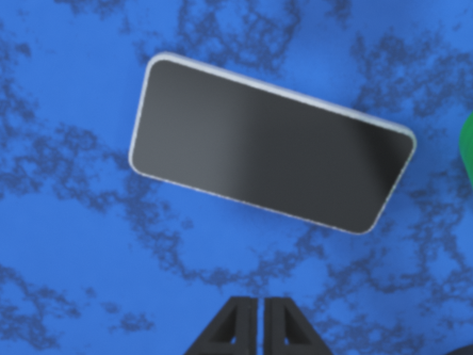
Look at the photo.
> In this image, how far are the gripper's fingertips from the phone at <265, 145>?
20.2cm
> How far in front of the end effector tip, along its axis, is pixel <164, 11>?
20.2cm
> How far laterally do the gripper fingers have to travel to be aligned with pixel <401, 61>?
right: 7.1cm
> Determine whether pixel <244, 80> is within 10cm of the end-effector fingertips.
no
